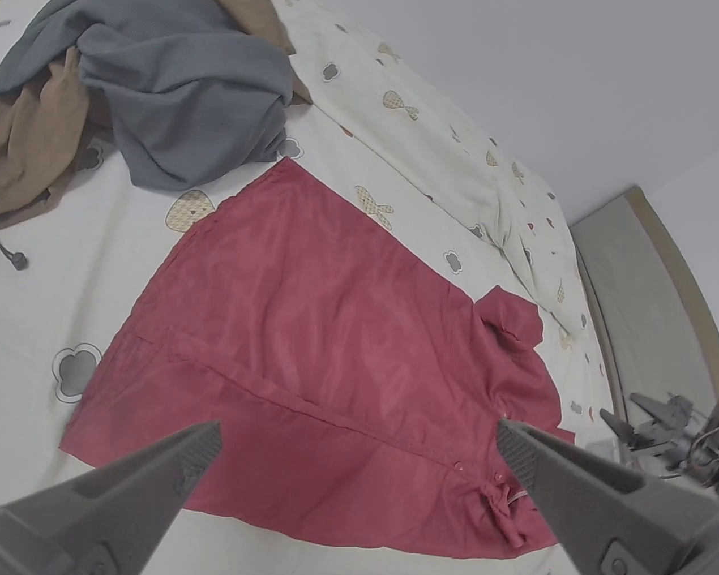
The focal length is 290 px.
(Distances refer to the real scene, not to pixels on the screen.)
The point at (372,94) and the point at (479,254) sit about 38.5 centimetres from each other.
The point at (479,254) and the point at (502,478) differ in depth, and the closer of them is the point at (502,478).
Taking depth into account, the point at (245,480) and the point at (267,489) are 1.7 centimetres apart.
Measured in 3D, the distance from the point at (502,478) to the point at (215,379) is 37.5 centimetres.
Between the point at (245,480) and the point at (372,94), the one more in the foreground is the point at (245,480).
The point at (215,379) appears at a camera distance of 19.5 centimetres.
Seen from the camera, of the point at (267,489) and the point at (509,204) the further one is the point at (509,204).
